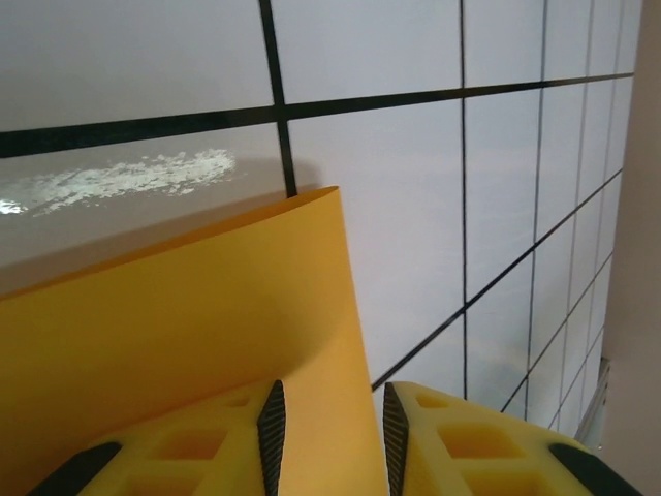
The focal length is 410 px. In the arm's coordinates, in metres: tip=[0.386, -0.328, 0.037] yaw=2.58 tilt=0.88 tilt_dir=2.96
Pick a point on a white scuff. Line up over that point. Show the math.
White scuff: at (176, 176)
Where the gripper would land: (286, 376)
Gap right in the picture ≈ -0.022 m
Gap up in the picture ≈ 0.050 m
Picture right, in the arm's axes = (cos(yaw), sin(yaw)) = (cos(2.58), sin(2.58)) = (-0.846, 0.533)
Picture up, in the arm's axes = (-sin(yaw), cos(yaw)) = (-0.533, -0.846)
Move = gap right × picture right + gap up × picture up = -0.022 × (-0.846, 0.533) + 0.050 × (-0.533, -0.846) = (-0.008, -0.054) m
New position = tip + move = (0.386, -0.328) + (-0.008, -0.054) = (0.378, -0.382) m
Distance to move = √((-0.008)² + (-0.054)²) = 0.055 m
Lined up to begin with (within 0.02 m)? 0.055 ≥ 0.02, so no
